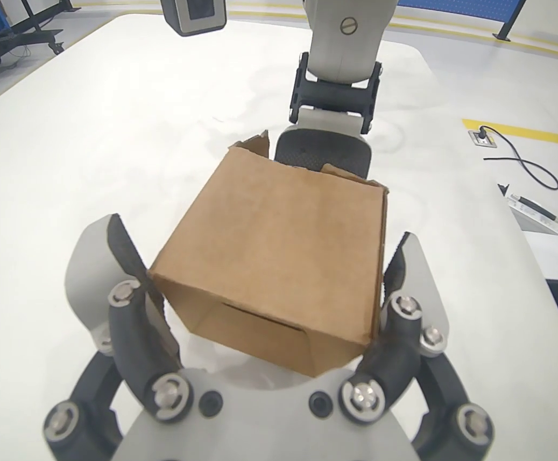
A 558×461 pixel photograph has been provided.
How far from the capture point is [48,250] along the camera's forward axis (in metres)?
0.177

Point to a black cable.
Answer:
(528, 165)

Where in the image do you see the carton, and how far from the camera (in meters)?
(286, 250), 0.094 meters

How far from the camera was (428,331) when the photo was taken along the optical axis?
3.24 inches

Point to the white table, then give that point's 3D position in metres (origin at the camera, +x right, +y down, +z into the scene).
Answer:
(44, 176), at (-0.214, -0.049, 0.217)

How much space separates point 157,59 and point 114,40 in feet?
0.395

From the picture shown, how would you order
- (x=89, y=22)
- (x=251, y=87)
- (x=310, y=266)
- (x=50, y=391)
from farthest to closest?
(x=89, y=22) > (x=251, y=87) > (x=50, y=391) > (x=310, y=266)

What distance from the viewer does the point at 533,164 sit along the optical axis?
4.047ft

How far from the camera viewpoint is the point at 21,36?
1.557 m

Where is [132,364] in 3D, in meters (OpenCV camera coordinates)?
(-0.038, 0.035, 0.065)

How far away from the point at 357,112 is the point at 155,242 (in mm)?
166

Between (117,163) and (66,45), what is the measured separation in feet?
8.776

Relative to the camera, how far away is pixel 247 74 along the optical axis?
353mm

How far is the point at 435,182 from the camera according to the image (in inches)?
10.06

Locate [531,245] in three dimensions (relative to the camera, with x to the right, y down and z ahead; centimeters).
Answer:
(53.5, 3.2, 53.2)

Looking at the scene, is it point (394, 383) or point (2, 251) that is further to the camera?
point (2, 251)

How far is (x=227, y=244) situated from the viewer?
93 millimetres

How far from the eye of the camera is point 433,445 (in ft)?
0.201

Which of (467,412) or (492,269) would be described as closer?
(467,412)

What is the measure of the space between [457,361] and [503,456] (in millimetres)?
52
